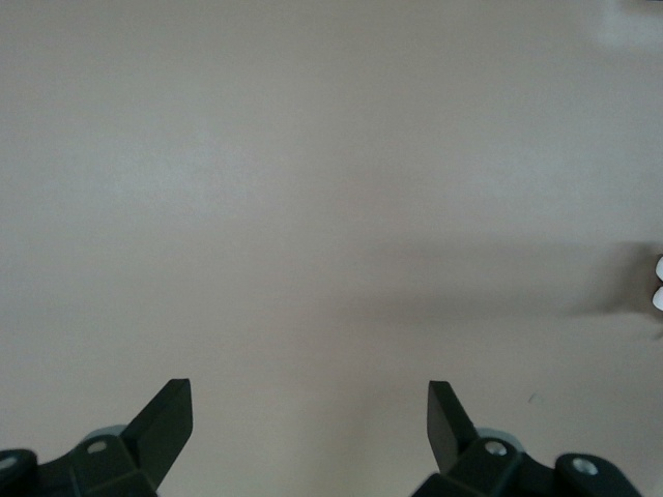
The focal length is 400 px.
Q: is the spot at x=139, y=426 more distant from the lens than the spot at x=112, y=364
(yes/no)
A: no
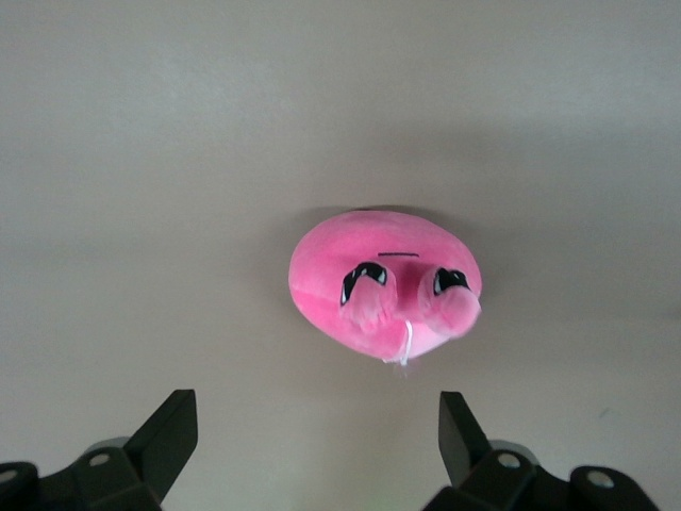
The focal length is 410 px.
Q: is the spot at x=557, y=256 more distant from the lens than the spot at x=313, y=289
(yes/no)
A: yes
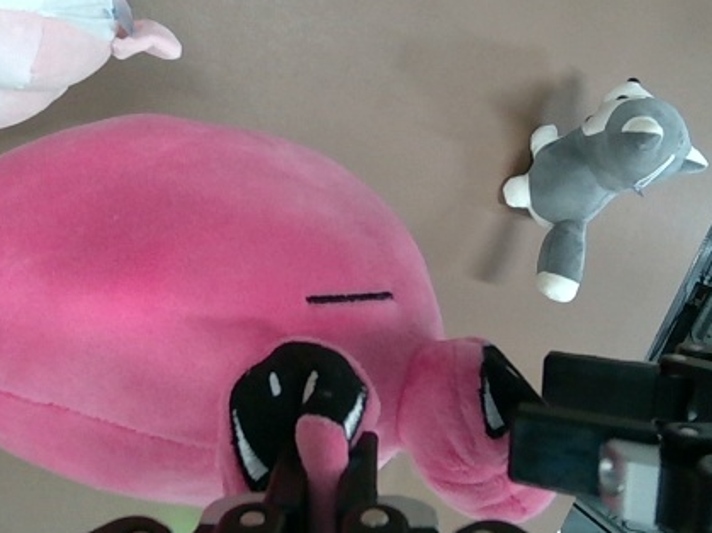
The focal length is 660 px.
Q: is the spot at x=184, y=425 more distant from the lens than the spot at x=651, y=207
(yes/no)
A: no
